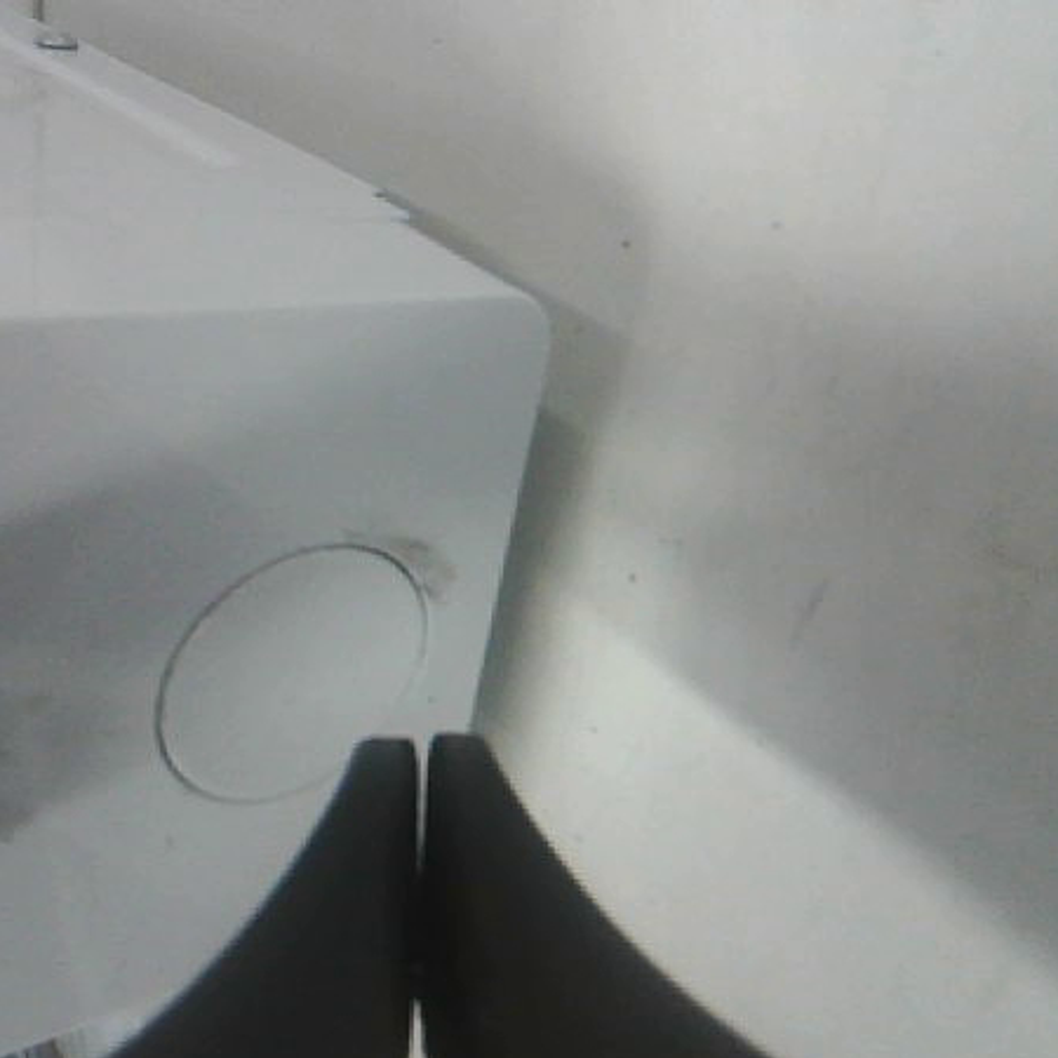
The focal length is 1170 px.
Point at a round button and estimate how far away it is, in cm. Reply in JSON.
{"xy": [306, 652], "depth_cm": 13.4}
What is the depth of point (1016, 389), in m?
0.106
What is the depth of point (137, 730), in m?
0.126
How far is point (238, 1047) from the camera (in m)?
0.067
